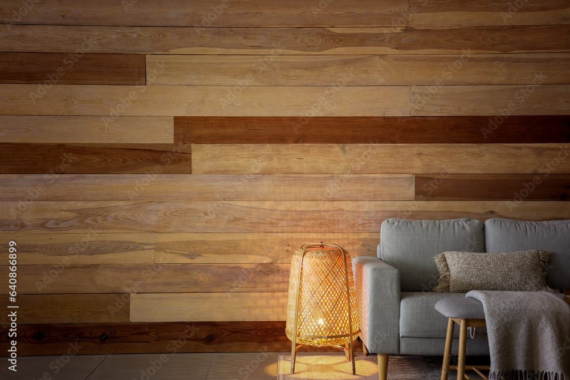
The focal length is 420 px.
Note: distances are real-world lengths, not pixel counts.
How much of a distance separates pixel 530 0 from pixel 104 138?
9.75 feet

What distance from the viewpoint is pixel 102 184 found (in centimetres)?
277

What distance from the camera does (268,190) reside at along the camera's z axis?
111 inches

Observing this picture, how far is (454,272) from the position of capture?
7.84ft

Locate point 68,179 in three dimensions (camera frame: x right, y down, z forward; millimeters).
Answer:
(-1407, -67, 2762)

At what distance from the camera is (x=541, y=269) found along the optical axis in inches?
94.7

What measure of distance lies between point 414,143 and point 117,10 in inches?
84.6

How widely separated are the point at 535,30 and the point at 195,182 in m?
2.48

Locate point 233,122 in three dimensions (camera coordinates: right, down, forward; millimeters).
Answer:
(-342, -445, 2811)

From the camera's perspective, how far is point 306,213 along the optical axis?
282cm

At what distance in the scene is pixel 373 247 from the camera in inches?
111

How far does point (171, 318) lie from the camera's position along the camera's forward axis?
2768 mm

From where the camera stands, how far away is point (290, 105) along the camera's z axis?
9.24ft

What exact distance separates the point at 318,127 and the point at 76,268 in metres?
1.83

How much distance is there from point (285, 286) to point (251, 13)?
1.82m

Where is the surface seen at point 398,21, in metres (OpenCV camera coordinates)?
(0.76, -1.12, 2.83)

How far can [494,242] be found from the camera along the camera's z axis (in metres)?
2.59

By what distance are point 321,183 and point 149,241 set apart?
1.20 metres
